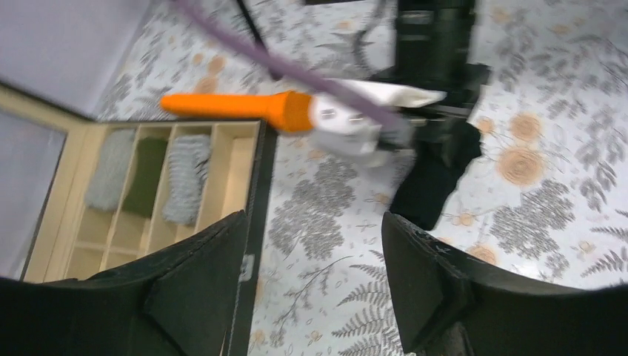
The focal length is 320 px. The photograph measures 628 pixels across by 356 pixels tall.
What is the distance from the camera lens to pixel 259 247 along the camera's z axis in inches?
14.58

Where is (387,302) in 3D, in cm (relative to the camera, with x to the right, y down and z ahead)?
(7.4, 12.4, 32.7)

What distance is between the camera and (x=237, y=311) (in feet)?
1.084

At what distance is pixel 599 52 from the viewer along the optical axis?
32.7 cm

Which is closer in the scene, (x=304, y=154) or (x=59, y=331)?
(x=59, y=331)

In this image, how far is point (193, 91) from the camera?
0.470 m

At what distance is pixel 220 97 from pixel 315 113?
0.854ft

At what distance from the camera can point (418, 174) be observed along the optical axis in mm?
315

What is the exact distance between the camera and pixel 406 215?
1.003ft

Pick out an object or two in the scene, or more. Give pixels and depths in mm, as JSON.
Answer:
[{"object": "orange stick", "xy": [229, 107], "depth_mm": 401}, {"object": "wooden box", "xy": [236, 178], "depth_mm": 409}]

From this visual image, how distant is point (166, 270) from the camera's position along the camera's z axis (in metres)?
0.079

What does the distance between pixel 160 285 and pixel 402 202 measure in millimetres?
267

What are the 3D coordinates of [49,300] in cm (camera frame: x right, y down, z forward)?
(-3.7, 1.6, 4.3)

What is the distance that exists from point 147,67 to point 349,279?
1.494ft

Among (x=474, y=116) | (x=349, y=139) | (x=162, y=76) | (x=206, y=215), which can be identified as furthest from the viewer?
(x=162, y=76)

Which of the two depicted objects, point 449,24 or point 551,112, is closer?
point 449,24

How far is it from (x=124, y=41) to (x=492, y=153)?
1.910 ft

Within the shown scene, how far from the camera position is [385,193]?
0.355 meters
